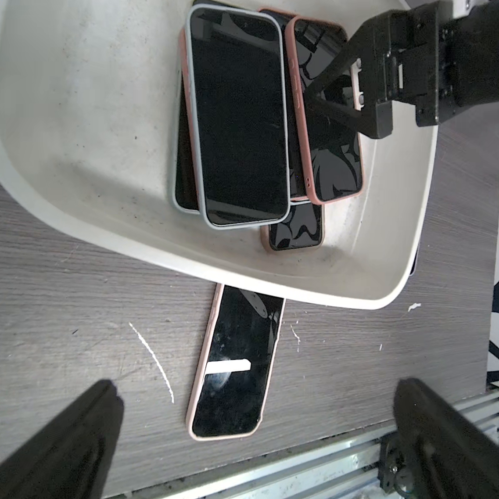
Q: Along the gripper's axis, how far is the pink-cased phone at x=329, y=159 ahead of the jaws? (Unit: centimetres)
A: I'd say 20.2 centimetres.
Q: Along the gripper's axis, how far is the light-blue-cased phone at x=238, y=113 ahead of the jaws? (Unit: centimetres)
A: I'd say 18.3 centimetres.
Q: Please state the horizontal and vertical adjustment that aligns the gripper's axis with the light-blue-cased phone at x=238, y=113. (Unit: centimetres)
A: Move the gripper 0.8 centimetres left and 6.2 centimetres up.
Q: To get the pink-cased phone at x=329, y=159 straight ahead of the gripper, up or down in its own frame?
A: In the end effector's frame, pointing straight at the pink-cased phone at x=329, y=159 requires the gripper to move up.
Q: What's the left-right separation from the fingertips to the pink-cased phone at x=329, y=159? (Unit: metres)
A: 0.072 metres right or so.
